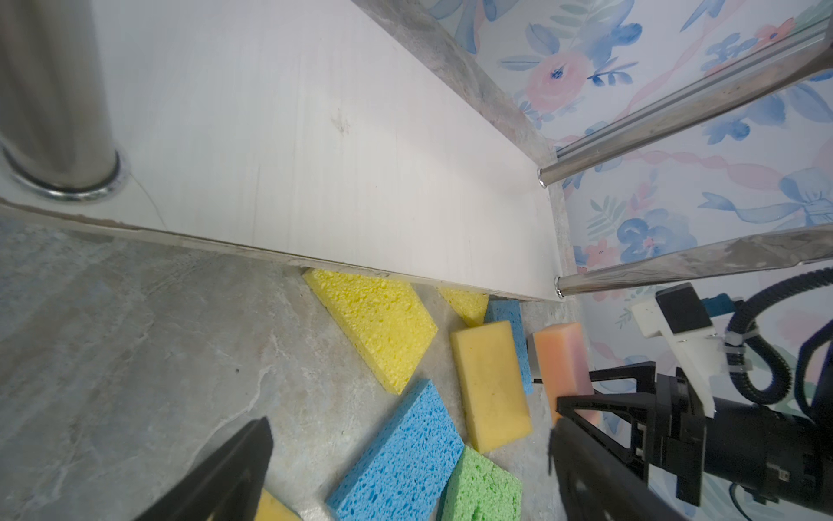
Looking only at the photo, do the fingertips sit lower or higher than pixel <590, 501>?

higher

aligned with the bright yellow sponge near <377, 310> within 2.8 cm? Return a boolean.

false

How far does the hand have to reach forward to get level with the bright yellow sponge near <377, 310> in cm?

approx. 14 cm

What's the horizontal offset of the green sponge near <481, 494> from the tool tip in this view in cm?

right: 7 cm

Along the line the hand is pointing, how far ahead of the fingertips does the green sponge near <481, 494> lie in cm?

approx. 10 cm

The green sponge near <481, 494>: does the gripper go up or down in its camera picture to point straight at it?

down

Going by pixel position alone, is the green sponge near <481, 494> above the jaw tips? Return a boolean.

false

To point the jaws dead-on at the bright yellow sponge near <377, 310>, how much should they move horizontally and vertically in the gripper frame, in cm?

left: 3 cm, then down: 5 cm

